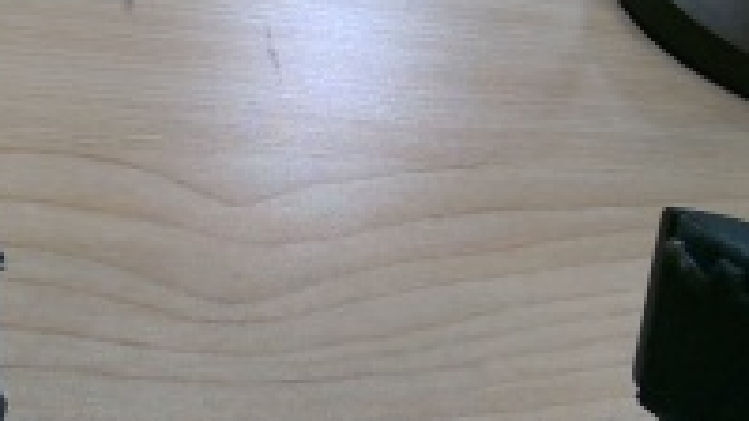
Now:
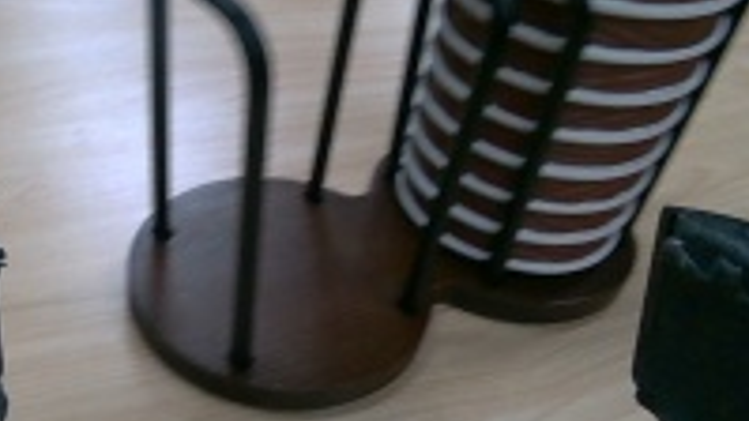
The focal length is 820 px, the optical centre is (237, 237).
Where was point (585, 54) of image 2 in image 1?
out of view
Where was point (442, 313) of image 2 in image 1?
out of view
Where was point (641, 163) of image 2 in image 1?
out of view
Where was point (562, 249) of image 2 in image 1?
out of view
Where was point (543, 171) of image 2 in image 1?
out of view
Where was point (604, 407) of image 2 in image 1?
out of view
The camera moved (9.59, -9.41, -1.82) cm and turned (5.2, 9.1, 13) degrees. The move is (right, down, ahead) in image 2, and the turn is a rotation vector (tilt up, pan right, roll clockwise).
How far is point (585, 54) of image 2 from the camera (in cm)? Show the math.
Match in image 1: out of view, so can't triangulate
Depth by eye ≈ 23.2 cm
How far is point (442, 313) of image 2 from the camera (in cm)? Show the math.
Match in image 1: out of view, so can't triangulate
Depth by eye ≈ 29.7 cm
